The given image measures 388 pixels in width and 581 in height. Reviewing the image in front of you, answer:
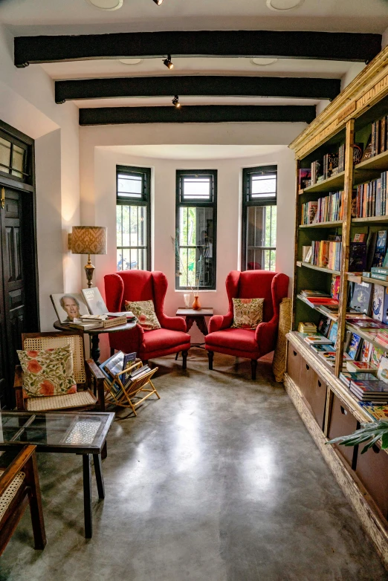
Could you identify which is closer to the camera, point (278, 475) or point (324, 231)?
point (278, 475)

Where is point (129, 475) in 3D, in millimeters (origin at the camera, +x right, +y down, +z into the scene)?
(-445, 1278, 2762)

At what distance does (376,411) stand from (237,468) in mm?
1086

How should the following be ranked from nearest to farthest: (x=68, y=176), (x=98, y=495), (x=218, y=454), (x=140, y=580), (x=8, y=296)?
(x=140, y=580), (x=98, y=495), (x=218, y=454), (x=8, y=296), (x=68, y=176)

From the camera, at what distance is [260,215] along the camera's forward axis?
18.8 ft

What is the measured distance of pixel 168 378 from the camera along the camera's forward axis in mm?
4754

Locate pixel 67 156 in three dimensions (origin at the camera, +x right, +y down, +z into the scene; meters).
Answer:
(-1.40, -1.49, 4.42)

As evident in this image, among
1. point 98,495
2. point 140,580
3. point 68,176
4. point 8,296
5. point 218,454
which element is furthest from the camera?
point 68,176

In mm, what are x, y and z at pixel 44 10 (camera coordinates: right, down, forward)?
(-1001, -1885, 2682)

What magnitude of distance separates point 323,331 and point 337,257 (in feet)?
3.62

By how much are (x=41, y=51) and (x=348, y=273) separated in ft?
9.30

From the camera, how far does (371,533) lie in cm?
215

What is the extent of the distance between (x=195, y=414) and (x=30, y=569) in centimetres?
201

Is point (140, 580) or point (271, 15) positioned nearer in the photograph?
point (140, 580)

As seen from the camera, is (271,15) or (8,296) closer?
(271,15)

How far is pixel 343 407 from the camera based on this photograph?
2711 mm

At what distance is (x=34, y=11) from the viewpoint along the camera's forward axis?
106 inches

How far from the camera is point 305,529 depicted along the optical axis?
224 centimetres

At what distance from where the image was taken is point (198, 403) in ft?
13.3

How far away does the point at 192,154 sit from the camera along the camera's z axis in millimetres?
5430

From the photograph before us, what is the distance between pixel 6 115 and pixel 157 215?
2.75m

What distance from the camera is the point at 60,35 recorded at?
303 cm

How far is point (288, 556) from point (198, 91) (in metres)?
3.78
